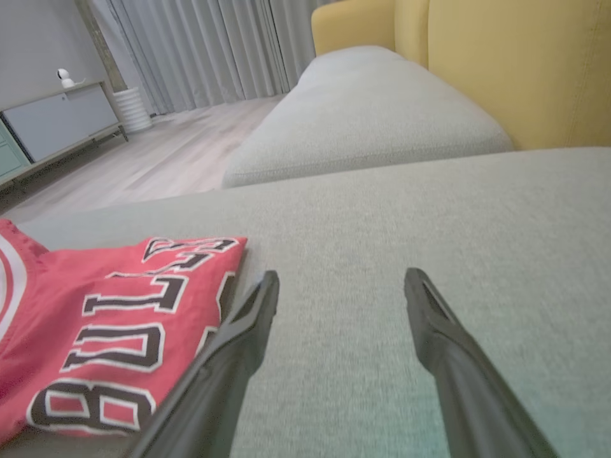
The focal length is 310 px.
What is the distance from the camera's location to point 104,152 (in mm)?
2711

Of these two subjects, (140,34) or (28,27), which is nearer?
(28,27)

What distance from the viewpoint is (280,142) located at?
0.633 meters

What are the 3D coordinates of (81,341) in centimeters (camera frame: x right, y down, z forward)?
(-12.2, 6.2, 17.6)

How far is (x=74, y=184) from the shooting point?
6.771 ft

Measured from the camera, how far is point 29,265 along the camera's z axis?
0.237 m

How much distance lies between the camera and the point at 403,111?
2.043 feet

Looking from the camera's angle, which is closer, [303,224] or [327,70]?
[303,224]

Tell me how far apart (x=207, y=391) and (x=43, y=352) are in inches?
6.76

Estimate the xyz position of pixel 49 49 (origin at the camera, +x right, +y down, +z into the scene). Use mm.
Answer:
(-1969, -1384, 2625)

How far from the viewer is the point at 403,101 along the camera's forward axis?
683 mm

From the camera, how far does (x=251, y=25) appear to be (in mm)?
3268

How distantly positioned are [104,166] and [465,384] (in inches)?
105.93

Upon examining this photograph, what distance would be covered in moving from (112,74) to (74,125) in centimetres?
92.5

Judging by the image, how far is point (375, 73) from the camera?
1041 mm

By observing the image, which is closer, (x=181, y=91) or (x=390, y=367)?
(x=390, y=367)

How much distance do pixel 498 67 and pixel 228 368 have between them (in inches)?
31.40

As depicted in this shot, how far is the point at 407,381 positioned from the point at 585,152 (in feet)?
1.233

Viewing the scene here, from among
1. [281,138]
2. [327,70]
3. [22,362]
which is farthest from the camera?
[327,70]

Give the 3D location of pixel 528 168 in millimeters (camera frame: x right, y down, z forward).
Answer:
(232, -63, 308)

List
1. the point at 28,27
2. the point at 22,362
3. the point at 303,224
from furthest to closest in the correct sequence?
the point at 28,27 → the point at 303,224 → the point at 22,362

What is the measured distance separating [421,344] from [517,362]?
0.098 meters

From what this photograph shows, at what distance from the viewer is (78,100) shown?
2.445 m
